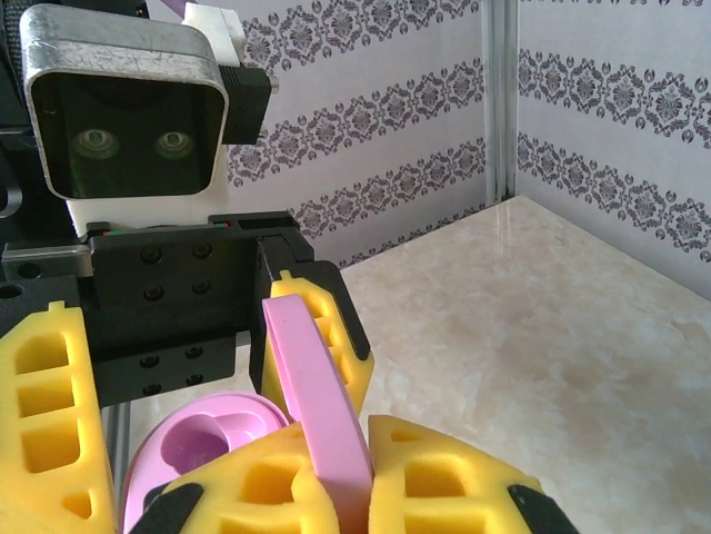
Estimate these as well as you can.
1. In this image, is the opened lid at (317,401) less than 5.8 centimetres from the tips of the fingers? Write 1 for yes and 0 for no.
1
